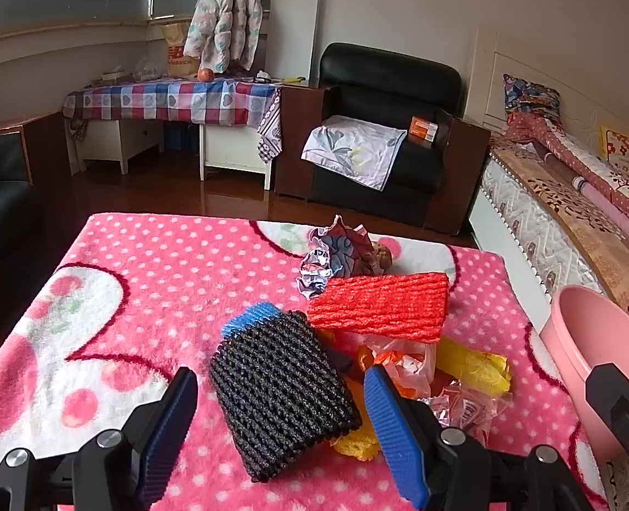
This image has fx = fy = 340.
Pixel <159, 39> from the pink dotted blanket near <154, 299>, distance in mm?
approximately 2477 mm
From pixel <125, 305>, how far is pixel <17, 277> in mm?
approximately 880 mm
